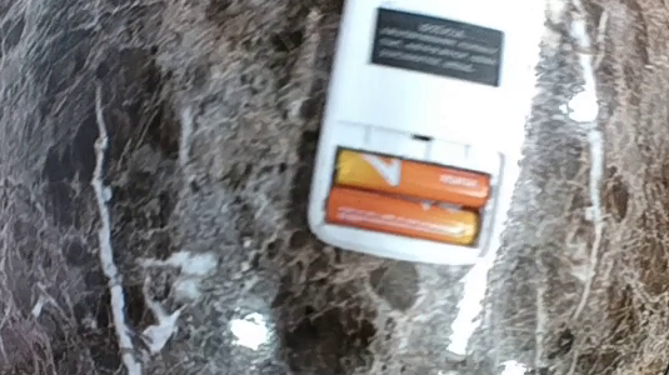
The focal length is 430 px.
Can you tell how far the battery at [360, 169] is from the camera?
About 11.6 cm.
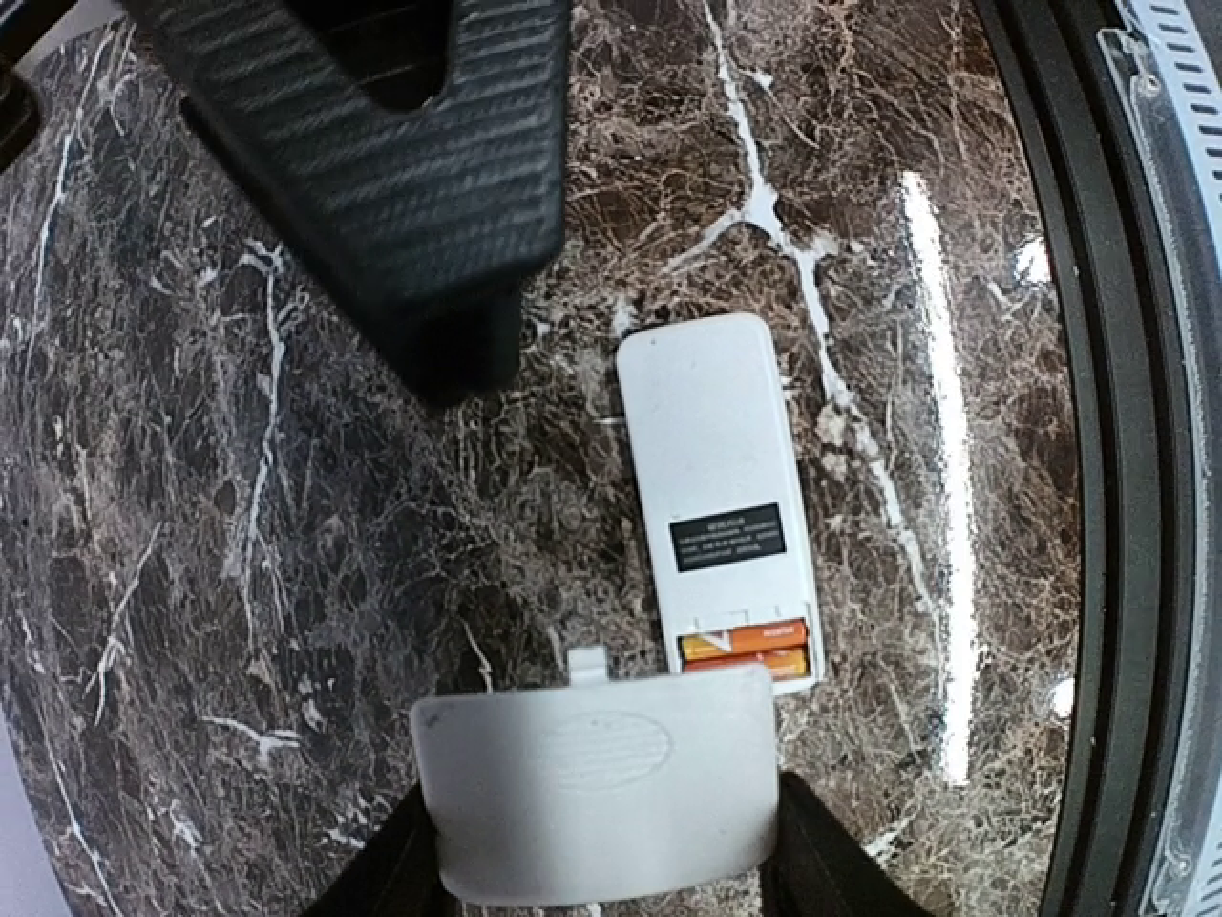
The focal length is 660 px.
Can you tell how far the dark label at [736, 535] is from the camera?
About 21.2 cm.
